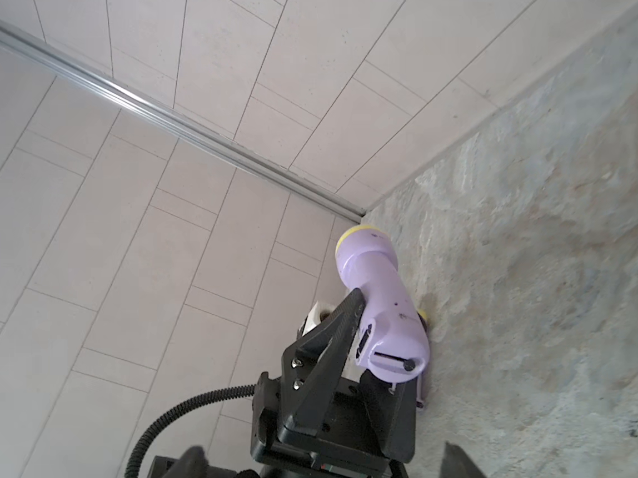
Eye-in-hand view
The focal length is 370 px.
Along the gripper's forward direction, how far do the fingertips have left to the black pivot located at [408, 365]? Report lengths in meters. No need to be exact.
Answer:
~0.10 meters
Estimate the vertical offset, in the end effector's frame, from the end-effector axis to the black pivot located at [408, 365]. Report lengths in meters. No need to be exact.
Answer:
down by 0.06 meters
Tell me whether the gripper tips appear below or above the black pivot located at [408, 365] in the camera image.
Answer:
below
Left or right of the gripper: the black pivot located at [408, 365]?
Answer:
right
